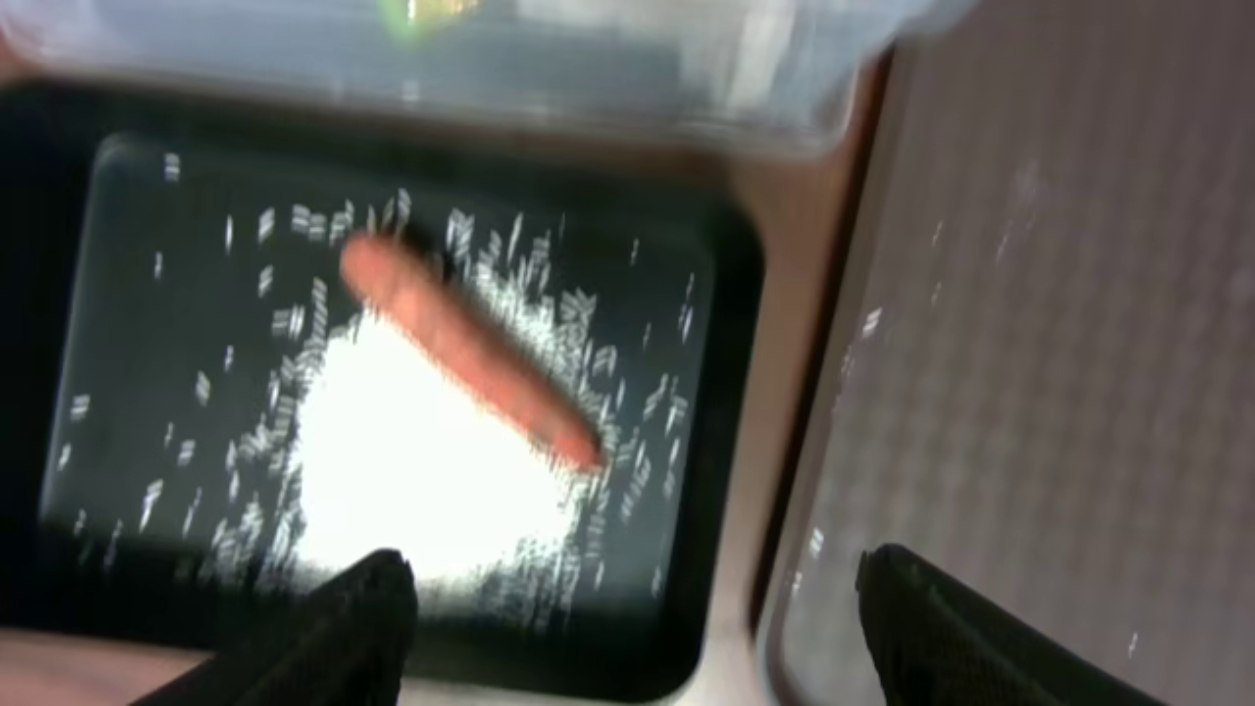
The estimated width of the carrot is 0.9 inches.
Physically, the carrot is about 4.8 inches in length.
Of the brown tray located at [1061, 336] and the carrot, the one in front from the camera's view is the carrot.
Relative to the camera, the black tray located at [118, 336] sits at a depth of 9.7 inches.
